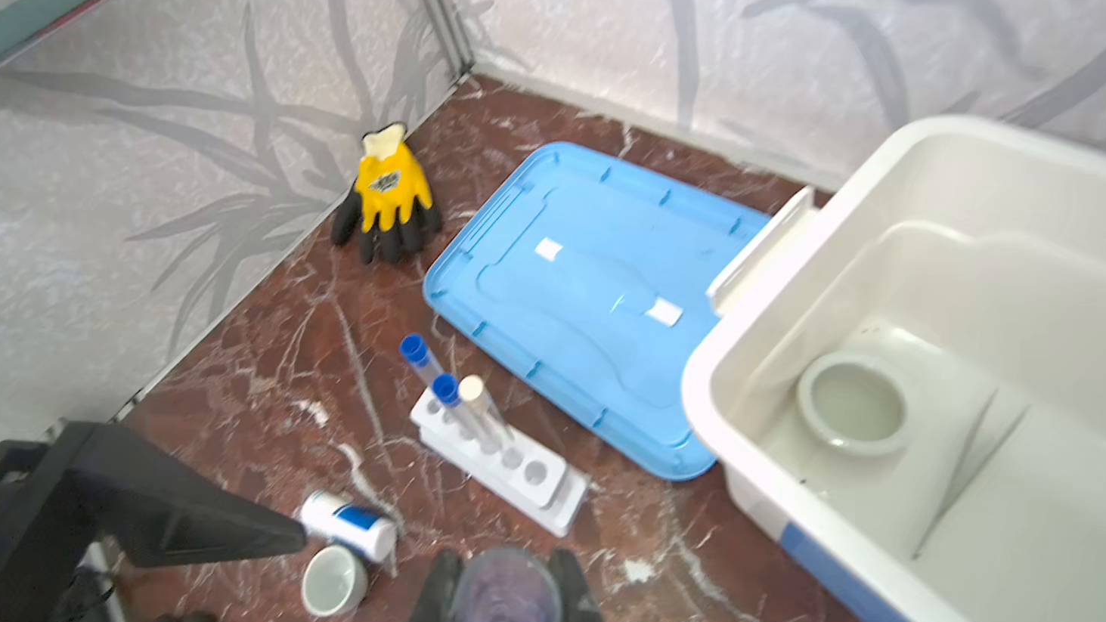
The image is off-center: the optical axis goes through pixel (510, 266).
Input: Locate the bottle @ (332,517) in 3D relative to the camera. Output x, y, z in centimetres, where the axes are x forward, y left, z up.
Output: (43.4, 14.0, -18.8)
